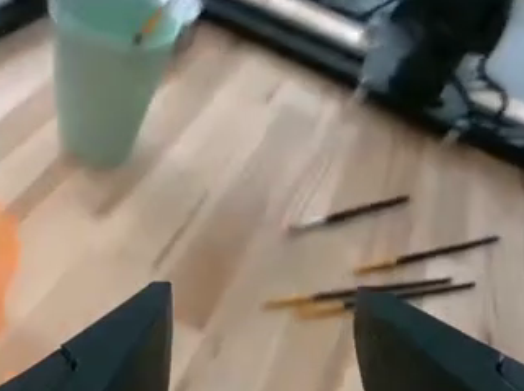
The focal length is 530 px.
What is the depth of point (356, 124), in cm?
53.6
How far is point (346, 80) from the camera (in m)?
0.58
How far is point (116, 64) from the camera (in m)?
0.32
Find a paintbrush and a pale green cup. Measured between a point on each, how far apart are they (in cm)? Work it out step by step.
Paintbrush: at (415, 256), depth ≈ 41.4 cm
Pale green cup: at (110, 69), depth ≈ 32.0 cm
Offset in the image plane ≈ 25.0 cm
Depth offset = 41.4 − 32.0 = 9.4 cm
Total distance = √(offset in the image plane² + depth offset²) = √(25.0² + 9.4²) = 26.7 cm
